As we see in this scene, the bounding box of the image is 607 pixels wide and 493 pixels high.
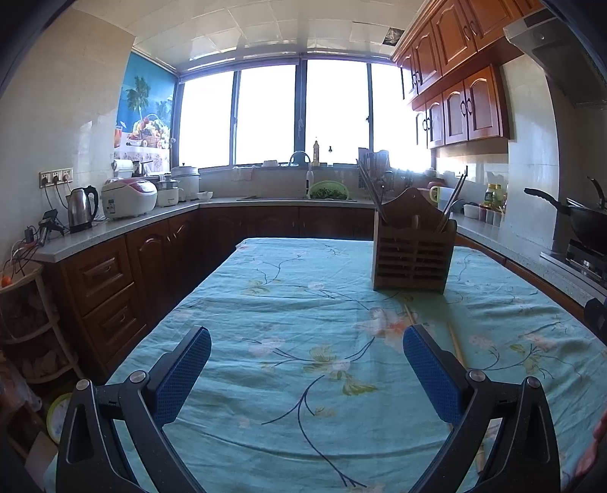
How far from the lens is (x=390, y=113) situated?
5.901ft

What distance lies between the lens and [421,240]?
368 mm

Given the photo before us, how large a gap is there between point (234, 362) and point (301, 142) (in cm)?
205.6

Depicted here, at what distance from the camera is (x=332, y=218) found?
4.771 ft

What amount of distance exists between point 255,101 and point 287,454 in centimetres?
239.0

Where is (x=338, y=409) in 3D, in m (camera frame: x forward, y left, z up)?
(0.180, -0.029, -0.135)

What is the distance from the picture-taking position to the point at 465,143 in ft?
3.509

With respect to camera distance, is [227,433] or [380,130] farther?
[380,130]

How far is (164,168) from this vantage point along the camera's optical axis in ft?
5.963

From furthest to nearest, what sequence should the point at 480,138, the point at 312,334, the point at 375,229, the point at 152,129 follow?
the point at 152,129 → the point at 480,138 → the point at 375,229 → the point at 312,334

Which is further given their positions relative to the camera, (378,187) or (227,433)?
(378,187)

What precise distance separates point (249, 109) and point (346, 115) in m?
0.906

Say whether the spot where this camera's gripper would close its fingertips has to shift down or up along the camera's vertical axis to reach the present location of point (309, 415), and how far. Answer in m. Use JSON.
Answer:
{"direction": "down", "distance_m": 0.102}

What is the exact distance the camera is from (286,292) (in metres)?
0.398

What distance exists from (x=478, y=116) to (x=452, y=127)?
0.301 meters

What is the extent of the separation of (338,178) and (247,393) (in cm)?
187.4

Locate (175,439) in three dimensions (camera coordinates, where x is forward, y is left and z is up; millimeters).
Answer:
(131, 112, -152)

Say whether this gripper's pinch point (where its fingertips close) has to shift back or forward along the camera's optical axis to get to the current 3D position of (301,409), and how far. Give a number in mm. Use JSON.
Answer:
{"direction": "forward", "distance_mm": 50}

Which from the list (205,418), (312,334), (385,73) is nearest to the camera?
(205,418)

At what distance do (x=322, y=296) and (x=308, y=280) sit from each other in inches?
2.76

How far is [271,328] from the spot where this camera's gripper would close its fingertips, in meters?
0.186

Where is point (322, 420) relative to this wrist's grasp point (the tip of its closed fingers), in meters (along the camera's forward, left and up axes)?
(0.037, -0.014, -0.104)

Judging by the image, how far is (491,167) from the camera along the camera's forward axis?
111.0 centimetres

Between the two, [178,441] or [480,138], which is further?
[480,138]

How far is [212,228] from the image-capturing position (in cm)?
149.2

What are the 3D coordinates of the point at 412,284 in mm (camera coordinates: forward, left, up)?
(396, -192, -45)

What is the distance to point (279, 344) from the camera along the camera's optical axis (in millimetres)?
272
